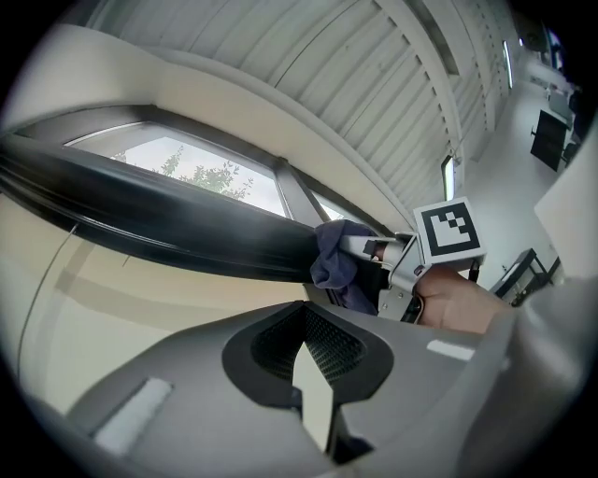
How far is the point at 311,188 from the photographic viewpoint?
42.19 inches

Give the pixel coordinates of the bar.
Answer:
(168, 218)

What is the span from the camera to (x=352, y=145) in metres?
1.216

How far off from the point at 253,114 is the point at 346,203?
1073mm

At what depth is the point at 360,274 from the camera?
20.4 cm

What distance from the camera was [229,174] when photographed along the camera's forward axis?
87.0 cm

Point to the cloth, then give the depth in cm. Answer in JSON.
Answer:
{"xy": [338, 261], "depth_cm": 20.3}

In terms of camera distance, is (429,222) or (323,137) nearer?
(429,222)

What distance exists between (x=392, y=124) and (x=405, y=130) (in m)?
0.226

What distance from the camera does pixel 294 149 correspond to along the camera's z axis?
0.896 metres

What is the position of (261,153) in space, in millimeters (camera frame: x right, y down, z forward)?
(-262, -545, 843)

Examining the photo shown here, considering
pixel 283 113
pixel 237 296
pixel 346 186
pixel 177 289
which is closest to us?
pixel 177 289

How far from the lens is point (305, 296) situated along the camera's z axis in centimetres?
27.5

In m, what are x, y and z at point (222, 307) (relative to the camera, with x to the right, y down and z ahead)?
(-0.110, 0.103, 0.173)

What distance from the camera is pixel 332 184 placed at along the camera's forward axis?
117.2 cm

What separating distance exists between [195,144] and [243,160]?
12.60 inches

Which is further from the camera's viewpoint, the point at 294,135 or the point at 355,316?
the point at 294,135

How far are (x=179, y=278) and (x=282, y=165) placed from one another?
818mm

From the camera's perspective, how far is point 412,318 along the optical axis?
4.76 inches
